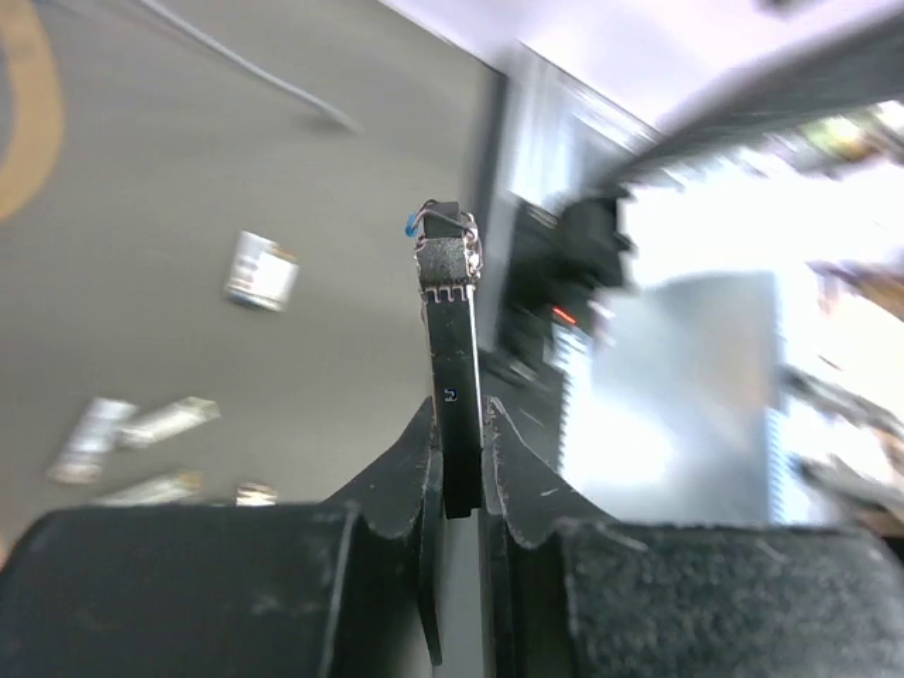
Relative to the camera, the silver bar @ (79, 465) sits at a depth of 0.35m.
